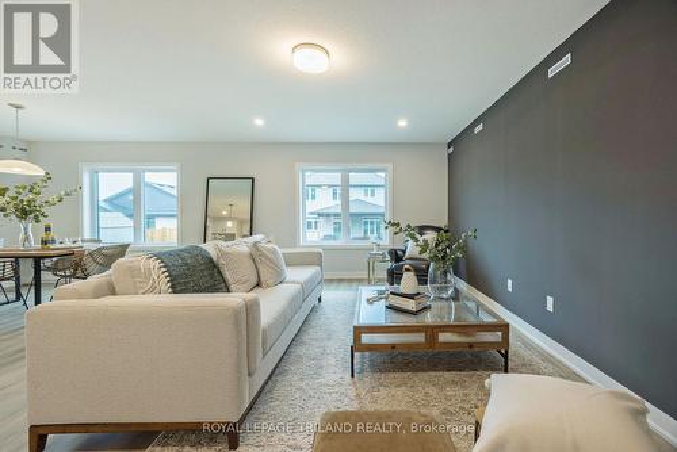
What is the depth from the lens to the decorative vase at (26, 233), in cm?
354.3
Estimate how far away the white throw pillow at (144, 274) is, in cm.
171.1
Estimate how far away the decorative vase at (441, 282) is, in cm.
255.9
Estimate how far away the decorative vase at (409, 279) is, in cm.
254.9
